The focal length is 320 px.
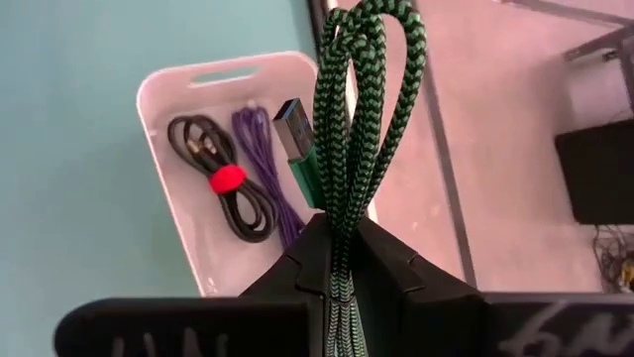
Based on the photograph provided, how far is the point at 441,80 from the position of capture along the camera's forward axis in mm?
1529

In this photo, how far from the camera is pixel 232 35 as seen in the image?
1.047 ft

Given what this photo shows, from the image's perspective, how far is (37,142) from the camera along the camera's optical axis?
243mm

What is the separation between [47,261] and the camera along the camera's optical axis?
236 millimetres

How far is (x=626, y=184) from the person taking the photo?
1628 mm

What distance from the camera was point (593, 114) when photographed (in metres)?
2.05

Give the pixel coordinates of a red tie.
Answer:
(226, 180)

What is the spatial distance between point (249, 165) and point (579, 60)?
2.57 metres

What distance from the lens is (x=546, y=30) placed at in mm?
1963

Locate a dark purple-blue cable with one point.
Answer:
(265, 164)

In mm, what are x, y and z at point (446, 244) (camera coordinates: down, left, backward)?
(308, -580, -1425)

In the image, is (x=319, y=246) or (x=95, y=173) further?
(x=95, y=173)

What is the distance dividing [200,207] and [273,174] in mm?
73

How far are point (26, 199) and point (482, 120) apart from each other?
1763 millimetres

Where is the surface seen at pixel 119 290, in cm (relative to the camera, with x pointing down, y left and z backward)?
(9.2, 15.7, -25.4)

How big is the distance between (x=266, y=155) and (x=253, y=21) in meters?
0.14

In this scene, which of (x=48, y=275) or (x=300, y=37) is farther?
(x=300, y=37)

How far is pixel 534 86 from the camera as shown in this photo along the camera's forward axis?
183.9 centimetres

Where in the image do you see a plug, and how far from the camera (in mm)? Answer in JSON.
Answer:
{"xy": [294, 127], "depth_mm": 102}

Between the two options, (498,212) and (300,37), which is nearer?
(300,37)

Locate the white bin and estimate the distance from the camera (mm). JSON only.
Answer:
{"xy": [159, 90], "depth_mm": 237}
